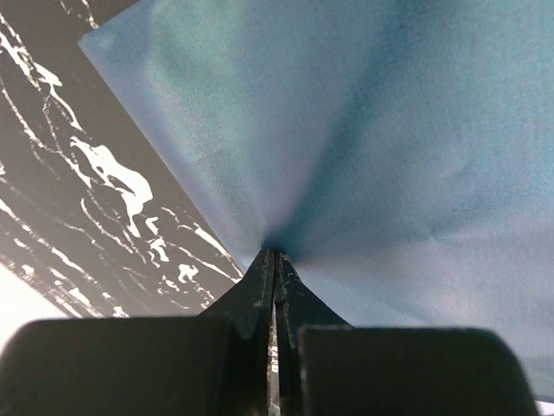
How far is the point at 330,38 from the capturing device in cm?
8.4

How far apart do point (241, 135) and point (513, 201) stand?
0.08 meters

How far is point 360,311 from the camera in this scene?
0.16 meters

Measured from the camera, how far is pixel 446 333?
3.3cm

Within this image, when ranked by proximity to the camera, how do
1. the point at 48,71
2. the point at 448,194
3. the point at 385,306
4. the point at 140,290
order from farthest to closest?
1. the point at 140,290
2. the point at 385,306
3. the point at 48,71
4. the point at 448,194

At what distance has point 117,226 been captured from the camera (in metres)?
0.19

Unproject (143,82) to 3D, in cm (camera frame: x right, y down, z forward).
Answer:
(-4.2, -3.9, 11.2)

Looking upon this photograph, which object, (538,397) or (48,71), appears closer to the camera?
(48,71)

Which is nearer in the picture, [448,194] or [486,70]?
[486,70]

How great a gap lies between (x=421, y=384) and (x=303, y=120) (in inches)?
3.22

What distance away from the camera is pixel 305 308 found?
3.38 inches

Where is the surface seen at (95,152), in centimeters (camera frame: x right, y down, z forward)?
(-7.6, -2.3, 15.0)

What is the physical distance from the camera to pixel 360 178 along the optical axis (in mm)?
108

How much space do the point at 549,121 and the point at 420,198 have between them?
0.119 feet

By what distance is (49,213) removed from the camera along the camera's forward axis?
0.678 feet

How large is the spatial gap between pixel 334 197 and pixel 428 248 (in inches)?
1.40

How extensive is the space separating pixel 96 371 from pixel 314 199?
0.10m

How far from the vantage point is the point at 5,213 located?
0.759ft

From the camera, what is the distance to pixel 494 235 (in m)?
0.10

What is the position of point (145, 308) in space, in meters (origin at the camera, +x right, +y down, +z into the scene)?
(-0.095, 0.072, 0.256)

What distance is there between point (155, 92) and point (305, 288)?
76 mm

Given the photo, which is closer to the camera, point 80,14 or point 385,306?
point 80,14

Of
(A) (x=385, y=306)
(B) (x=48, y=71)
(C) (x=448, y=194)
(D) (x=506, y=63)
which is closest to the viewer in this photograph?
(D) (x=506, y=63)
